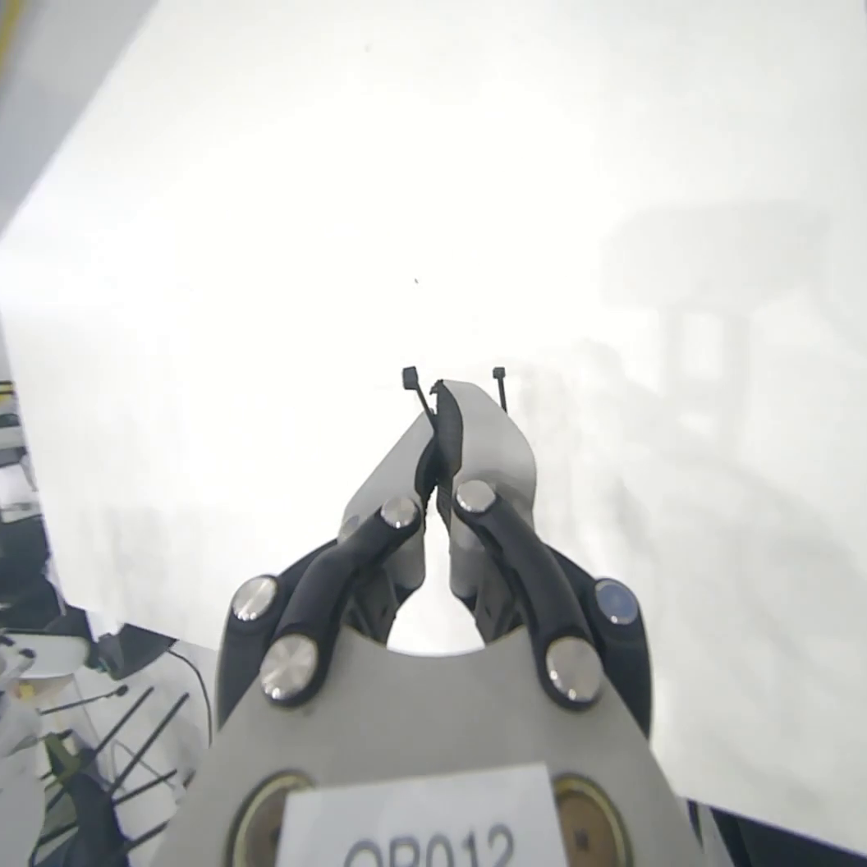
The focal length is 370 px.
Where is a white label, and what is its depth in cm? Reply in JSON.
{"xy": [481, 817], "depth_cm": 4.4}
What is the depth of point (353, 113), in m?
0.226
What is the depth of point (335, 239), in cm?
24.7
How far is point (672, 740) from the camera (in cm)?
18.0
